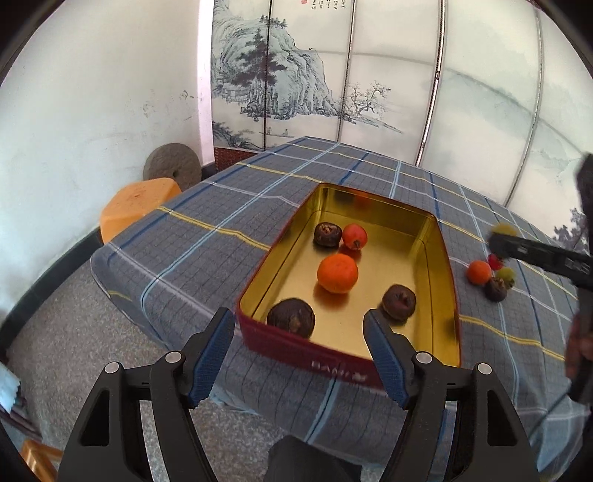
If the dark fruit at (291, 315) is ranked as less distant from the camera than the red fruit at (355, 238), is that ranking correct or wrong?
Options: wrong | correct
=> correct
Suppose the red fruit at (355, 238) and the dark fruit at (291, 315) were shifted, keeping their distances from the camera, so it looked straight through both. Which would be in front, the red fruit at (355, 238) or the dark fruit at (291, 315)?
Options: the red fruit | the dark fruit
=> the dark fruit
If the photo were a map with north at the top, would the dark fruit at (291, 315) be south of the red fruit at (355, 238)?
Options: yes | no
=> yes
